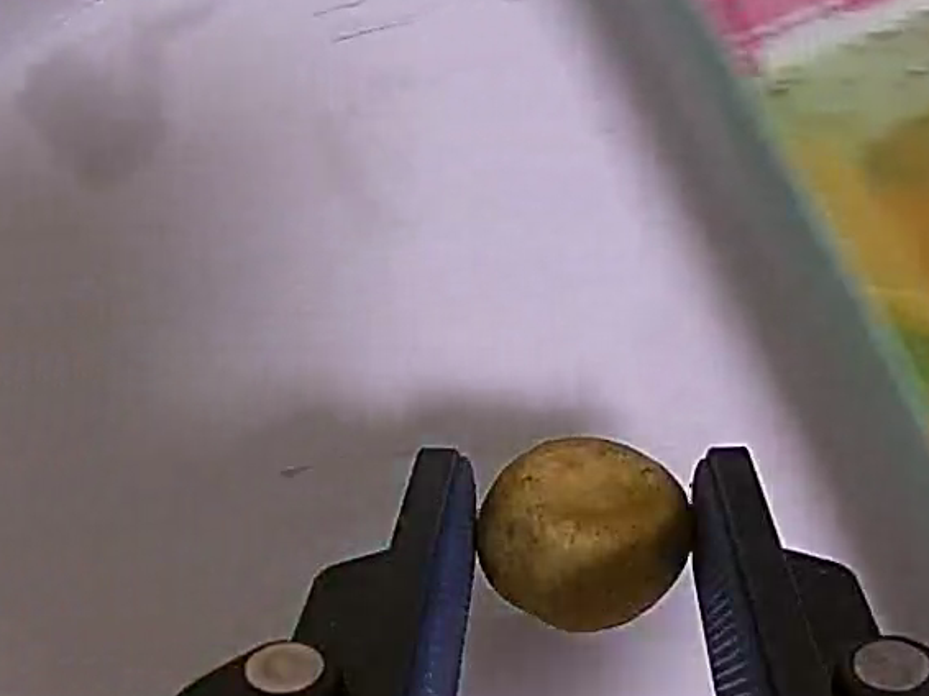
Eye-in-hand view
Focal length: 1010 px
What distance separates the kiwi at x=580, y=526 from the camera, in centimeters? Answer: 11.3 centimeters
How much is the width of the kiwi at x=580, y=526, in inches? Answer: 1.0 inches
